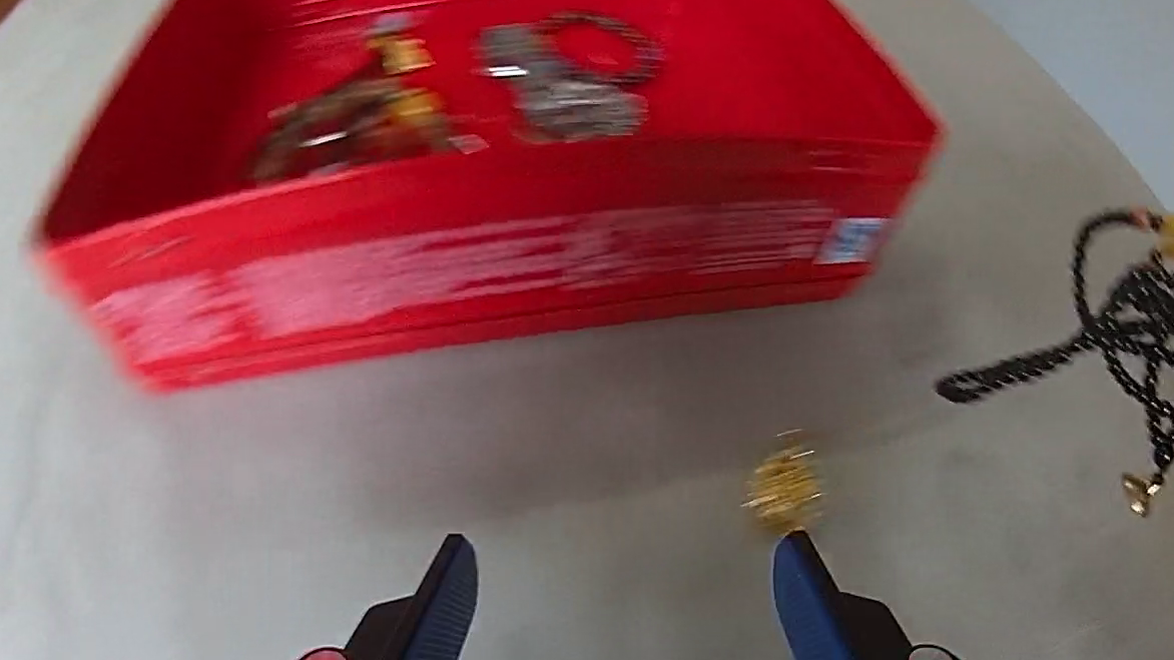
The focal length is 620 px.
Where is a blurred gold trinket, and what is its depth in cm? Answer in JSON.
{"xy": [786, 485], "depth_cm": 15.7}
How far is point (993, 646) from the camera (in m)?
0.142
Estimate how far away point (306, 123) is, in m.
0.190
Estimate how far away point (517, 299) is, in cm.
15.1
